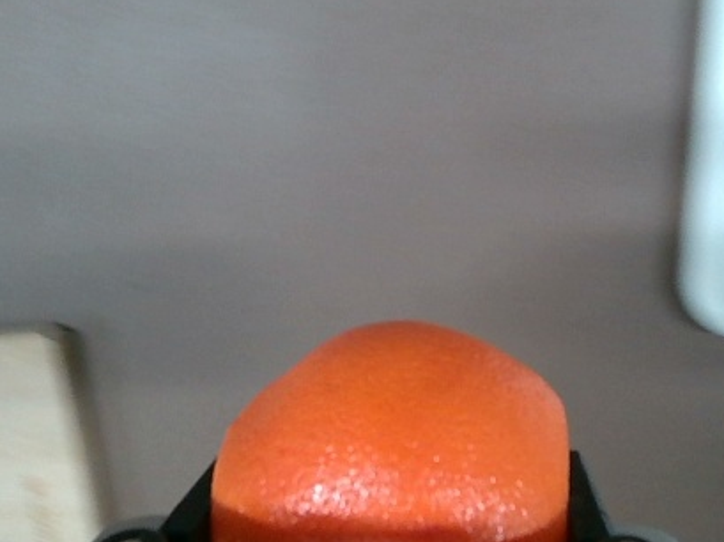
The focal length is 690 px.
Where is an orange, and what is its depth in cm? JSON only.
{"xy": [390, 489], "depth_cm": 11.4}
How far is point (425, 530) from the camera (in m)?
0.113
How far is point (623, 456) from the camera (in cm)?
38.4
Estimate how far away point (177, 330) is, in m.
0.375
